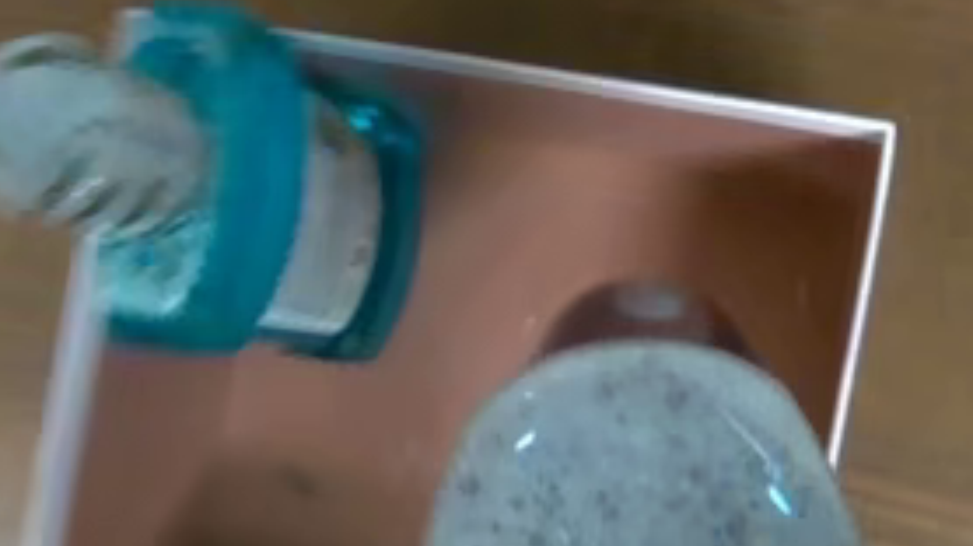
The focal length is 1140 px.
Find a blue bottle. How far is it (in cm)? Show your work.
Location: (232, 169)
Endpoints: (180, 347), (199, 4)
Size in the image = √((199 − 180)² + (347 − 4)²) = 344 px
True size ≈ 7.4 cm
Depth = focal length × true size / size in the image = 1140 × 7.4 / 344 = 24.5 cm
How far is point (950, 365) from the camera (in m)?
0.342
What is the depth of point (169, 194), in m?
0.221
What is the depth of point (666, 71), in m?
0.356
